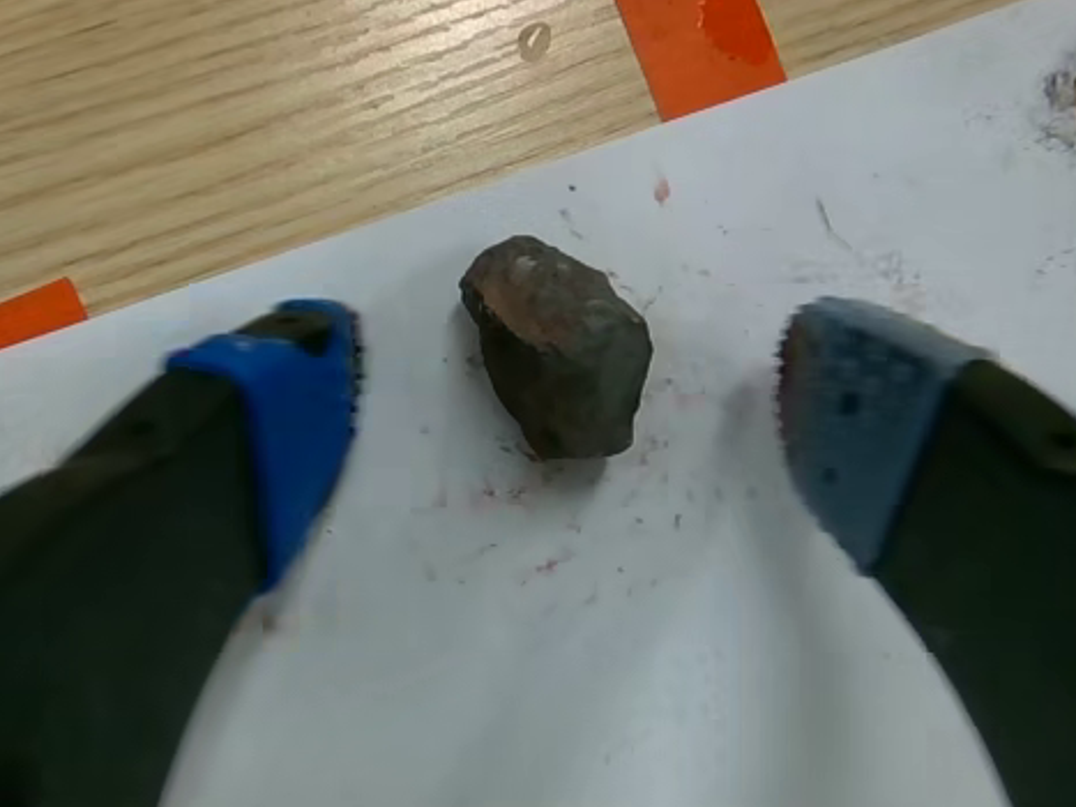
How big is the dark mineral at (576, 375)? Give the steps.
Real size ≈ 2.9 cm
Edge pixels: (528, 236), (604, 456)
Apparent size = √((604 - 528)² + (456 - 236)²) = 233 px
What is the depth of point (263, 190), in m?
0.121
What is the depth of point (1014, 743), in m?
0.089
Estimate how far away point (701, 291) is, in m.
0.126
